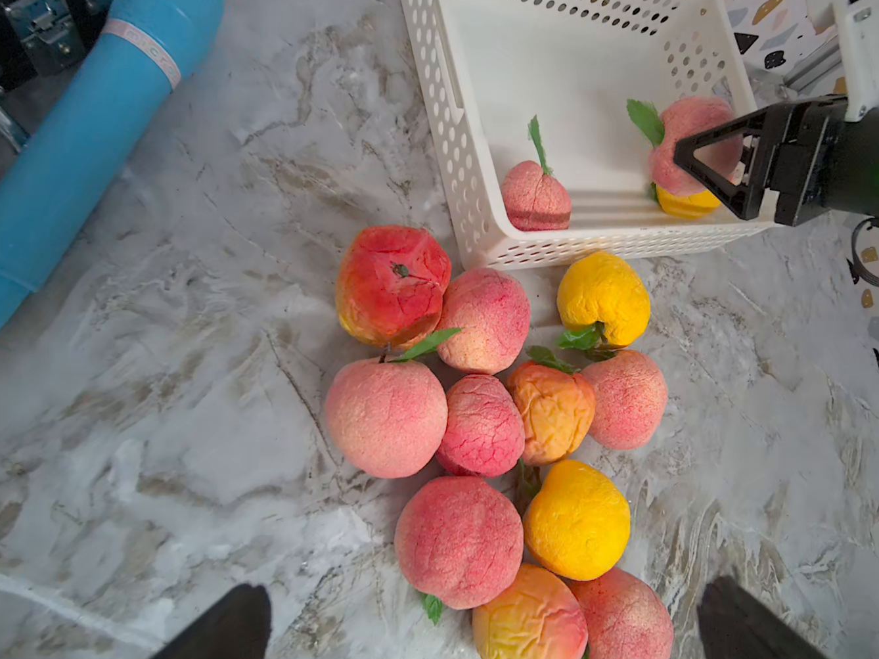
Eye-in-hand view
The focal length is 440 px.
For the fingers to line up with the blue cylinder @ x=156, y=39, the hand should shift 7.0in to the left.
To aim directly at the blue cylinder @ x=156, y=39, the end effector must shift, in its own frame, up.
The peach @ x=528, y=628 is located 7.3in from the end effector's fingertips.
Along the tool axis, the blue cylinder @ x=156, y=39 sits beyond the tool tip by 8.9in.
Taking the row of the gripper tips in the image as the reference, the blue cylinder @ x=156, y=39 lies above it.
